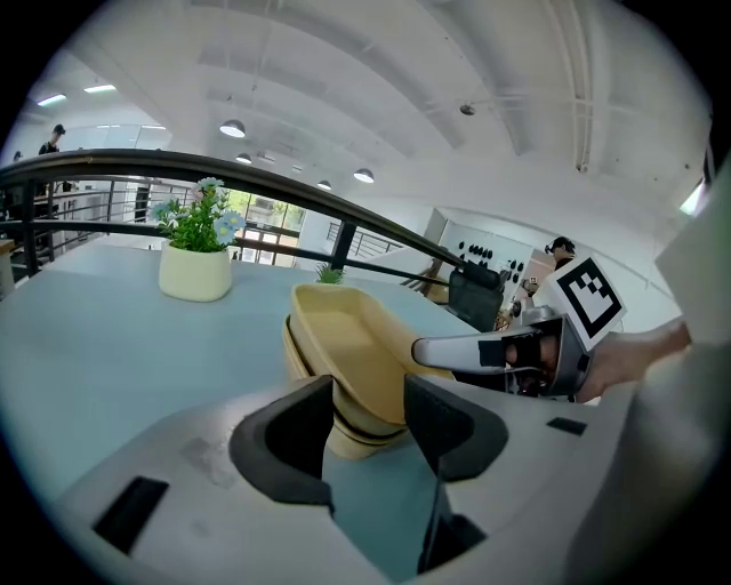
- camera-to-point at (399, 173) distance: 443 cm
- z offset the point at (400, 194) from the point at (479, 198): 154 cm
- the point at (386, 315) camera depth: 18 cm
- depth at the point at (442, 310): 68 cm
- estimated depth of the point at (338, 253): 70 cm
- range the point at (399, 173) to the point at (386, 315): 554 cm
- depth of the point at (265, 291): 32 cm
